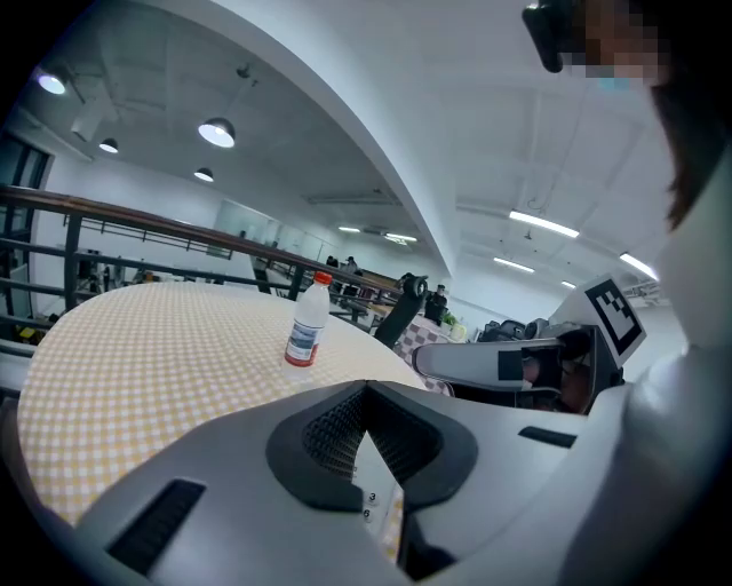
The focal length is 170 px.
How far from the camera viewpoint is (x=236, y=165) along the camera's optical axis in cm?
368.9

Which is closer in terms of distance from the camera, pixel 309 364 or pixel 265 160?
pixel 309 364

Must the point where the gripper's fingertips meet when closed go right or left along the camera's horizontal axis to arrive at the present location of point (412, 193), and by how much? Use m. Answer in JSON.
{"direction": "right", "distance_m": 0.568}

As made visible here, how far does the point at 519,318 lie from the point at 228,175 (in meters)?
10.043

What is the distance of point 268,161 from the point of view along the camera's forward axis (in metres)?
3.984

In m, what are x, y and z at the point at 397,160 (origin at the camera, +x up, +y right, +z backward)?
(1.367, 0.330, -1.481)

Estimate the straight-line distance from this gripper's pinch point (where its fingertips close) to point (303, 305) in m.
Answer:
0.233

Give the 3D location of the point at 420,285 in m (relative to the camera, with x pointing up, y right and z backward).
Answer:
(0.063, 0.363, -1.102)

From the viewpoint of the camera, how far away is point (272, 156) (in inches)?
143.92

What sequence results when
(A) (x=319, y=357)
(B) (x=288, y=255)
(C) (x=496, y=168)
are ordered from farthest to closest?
1. (C) (x=496, y=168)
2. (B) (x=288, y=255)
3. (A) (x=319, y=357)

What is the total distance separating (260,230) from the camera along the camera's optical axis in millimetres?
5434

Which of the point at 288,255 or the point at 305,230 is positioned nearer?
the point at 288,255

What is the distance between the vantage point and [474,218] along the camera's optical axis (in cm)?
378.7

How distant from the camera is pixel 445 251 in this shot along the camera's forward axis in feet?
12.910

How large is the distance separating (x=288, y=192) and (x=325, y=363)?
6.811m

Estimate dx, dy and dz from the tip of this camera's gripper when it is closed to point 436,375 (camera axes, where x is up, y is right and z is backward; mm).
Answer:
(-6, 45, -6)

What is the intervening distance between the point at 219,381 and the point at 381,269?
680.7cm

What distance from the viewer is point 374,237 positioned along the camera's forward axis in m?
7.060

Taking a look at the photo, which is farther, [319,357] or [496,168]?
[496,168]

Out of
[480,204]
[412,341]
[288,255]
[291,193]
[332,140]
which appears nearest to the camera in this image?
[288,255]

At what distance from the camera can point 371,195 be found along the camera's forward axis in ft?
14.927

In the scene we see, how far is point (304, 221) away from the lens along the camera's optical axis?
628.9 cm

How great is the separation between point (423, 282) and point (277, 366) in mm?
1017

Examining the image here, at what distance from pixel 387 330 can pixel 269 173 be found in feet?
20.747

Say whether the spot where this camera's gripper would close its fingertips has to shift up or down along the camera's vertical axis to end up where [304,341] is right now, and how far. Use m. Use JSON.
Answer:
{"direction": "down", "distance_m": 0.034}

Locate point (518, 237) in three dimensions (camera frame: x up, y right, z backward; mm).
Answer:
(1526, 4062, -3554)

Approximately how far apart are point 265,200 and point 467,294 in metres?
7.586
